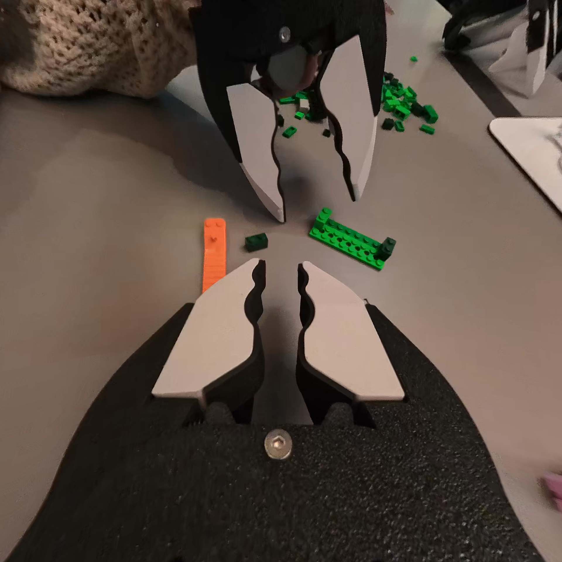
the point at (339, 184) observed depth - 22.7cm.
the point at (302, 356) distance to camera - 7.3cm.
the green assembly near (349, 243)/the point at (48, 116) farther from lens - The point at (48, 116).
farther from viewpoint the dark brick near (256, 242) vs the point at (131, 152) - The point at (131, 152).
distance between the point at (69, 251) and the dark brick near (256, 242) - 13.3cm.
